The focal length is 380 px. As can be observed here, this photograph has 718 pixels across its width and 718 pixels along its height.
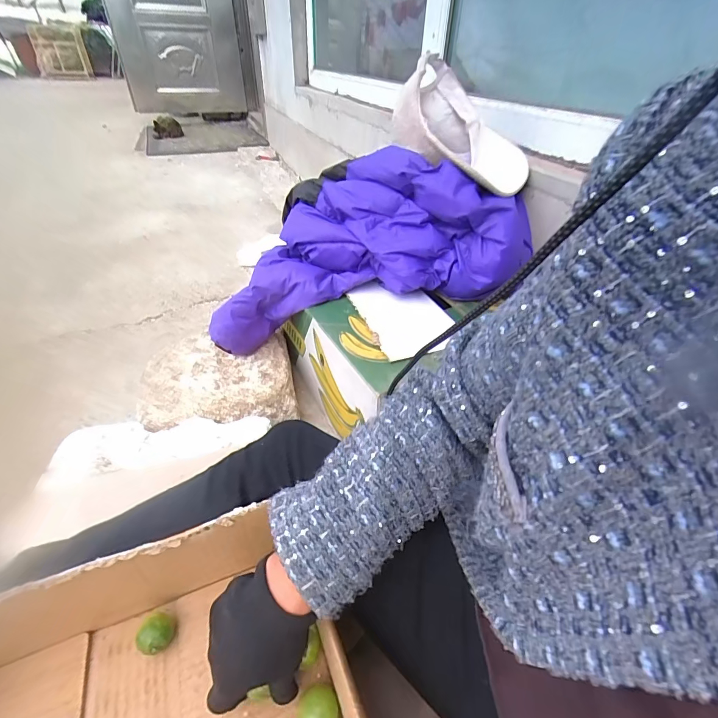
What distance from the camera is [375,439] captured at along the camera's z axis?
315mm

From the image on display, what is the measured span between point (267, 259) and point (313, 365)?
7.99 inches

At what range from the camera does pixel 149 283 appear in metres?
1.166

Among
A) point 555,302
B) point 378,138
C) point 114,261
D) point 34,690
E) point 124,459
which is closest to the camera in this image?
point 555,302

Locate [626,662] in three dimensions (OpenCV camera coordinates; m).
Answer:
(0.112, 0.127, 0.159)

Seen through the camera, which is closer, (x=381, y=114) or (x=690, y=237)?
(x=690, y=237)

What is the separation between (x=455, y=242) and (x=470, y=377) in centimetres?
38.1

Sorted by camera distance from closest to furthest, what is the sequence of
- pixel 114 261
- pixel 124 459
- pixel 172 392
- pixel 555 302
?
pixel 555 302, pixel 124 459, pixel 172 392, pixel 114 261

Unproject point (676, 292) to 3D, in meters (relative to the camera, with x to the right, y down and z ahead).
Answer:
(0.128, -0.027, 0.153)

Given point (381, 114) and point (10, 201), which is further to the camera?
point (10, 201)

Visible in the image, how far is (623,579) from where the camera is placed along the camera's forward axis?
0.554ft

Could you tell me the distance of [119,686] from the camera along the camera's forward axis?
35.5 cm

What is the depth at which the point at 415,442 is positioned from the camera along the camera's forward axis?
0.308 m

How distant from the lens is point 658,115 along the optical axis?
0.170m

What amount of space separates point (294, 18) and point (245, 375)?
1.824 metres

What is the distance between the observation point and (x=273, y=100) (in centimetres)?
236.7

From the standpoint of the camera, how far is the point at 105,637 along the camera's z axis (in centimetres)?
38.4

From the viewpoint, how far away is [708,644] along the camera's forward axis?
0.441ft

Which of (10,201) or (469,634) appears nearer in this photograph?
(469,634)

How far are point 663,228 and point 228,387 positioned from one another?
639 mm

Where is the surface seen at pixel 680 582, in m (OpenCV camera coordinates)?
(0.124, 0.086, 0.146)

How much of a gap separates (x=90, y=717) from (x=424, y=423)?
1.270 ft

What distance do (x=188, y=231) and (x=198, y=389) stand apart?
103.4cm
